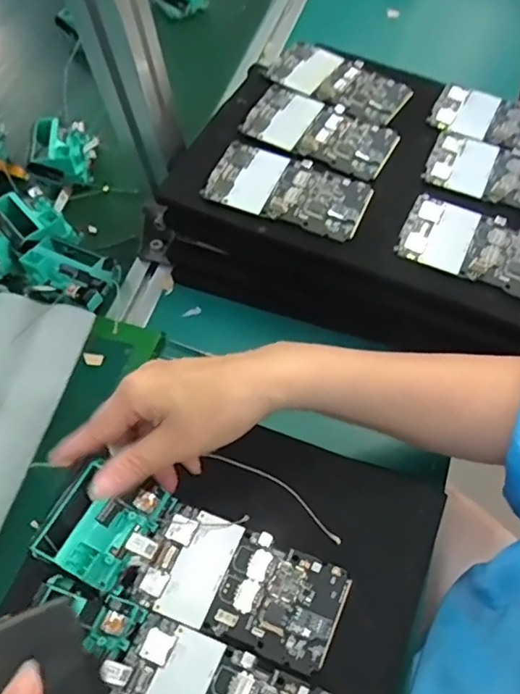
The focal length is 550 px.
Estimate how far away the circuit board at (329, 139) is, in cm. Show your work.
Endpoints: (252, 108), (388, 159)
Physical size: about 13.2 cm
Size in the image = sqrt((388 - 252)^2 + (159 - 108)^2) = 145 px
Depth = focal length * physical size / size in the image = 550 * 13.2 / 145 = 50.1 cm
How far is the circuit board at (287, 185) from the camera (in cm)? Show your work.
Endpoints: (214, 166), (363, 214)
Physical size: about 13.1 cm
Size in the image = sqrt((363 - 214)^2 + (214 - 166)^2) = 157 px
Depth = focal length * physical size / size in the image = 550 * 13.1 / 157 = 45.9 cm
